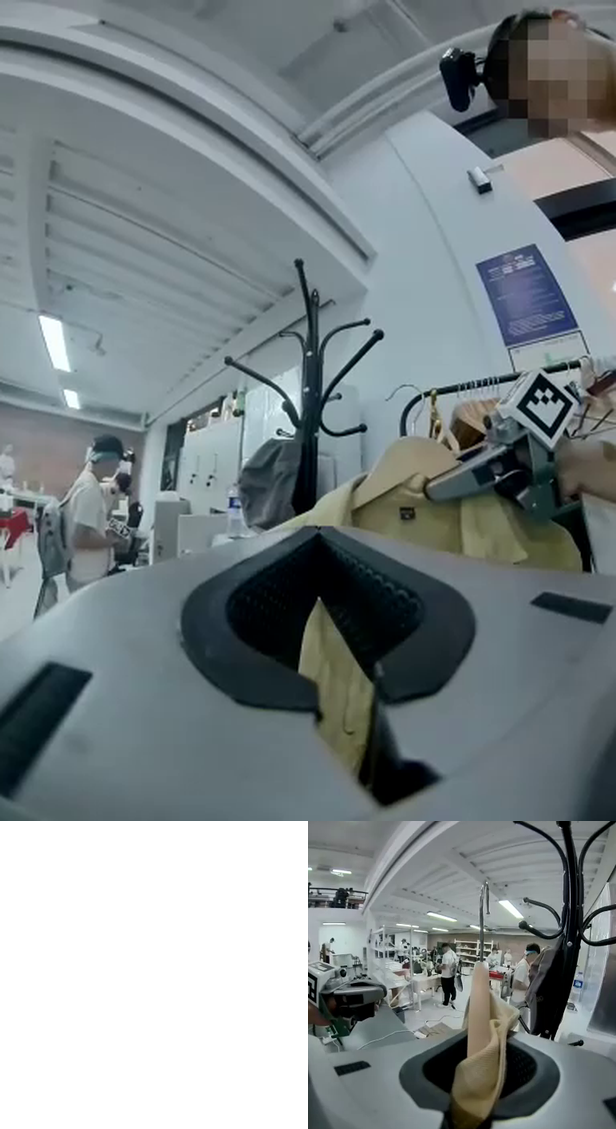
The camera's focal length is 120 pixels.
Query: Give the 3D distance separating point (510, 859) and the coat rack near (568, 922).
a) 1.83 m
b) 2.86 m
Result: a) 1.83 m
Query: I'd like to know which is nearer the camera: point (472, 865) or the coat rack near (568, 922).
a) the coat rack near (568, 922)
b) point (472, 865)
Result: a) the coat rack near (568, 922)
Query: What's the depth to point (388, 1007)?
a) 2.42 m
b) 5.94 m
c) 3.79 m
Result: a) 2.42 m
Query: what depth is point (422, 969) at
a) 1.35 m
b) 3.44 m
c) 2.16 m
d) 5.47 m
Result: b) 3.44 m
